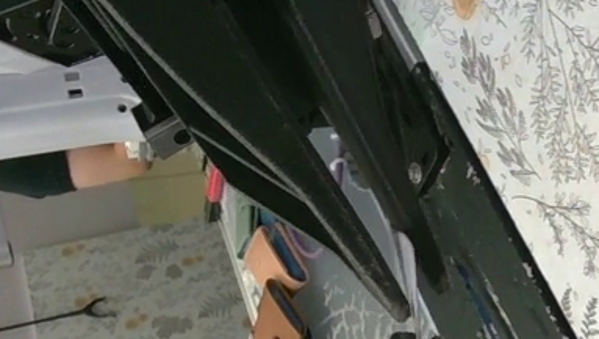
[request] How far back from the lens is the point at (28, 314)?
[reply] around 231 cm
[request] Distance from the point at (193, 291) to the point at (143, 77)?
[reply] around 227 cm
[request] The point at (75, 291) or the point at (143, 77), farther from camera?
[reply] the point at (75, 291)
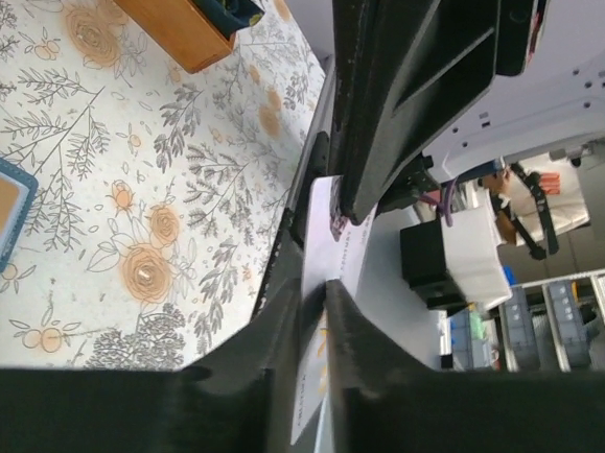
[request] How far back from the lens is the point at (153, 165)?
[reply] around 34 cm
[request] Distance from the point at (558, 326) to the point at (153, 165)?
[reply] around 353 cm
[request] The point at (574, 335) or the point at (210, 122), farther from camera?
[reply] the point at (574, 335)
